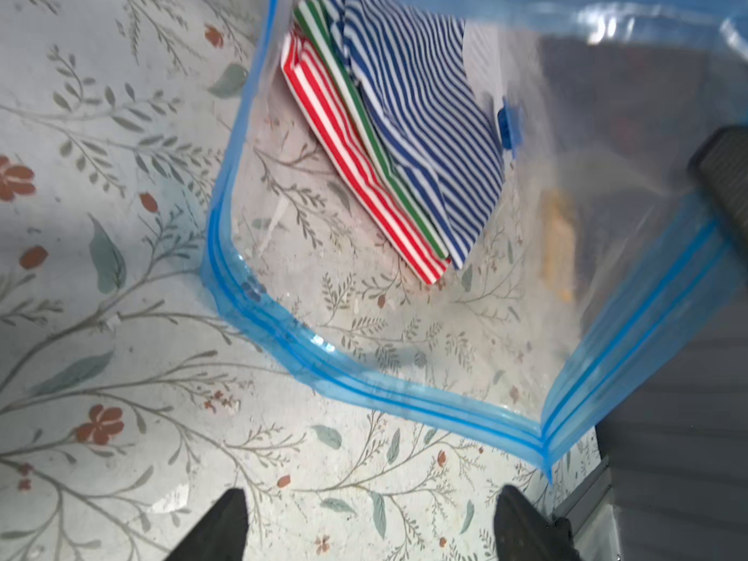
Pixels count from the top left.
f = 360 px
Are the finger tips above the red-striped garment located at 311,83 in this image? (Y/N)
N.
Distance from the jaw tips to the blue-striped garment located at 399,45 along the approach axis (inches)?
9.1in.
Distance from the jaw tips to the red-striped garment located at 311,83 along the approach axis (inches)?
7.1in.
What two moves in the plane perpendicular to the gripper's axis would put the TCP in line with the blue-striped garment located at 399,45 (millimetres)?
21mm to the right / 123mm up.
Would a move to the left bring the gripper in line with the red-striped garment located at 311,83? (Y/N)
Y.
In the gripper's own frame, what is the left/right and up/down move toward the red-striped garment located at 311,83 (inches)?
1.3in to the left / 3.9in up.
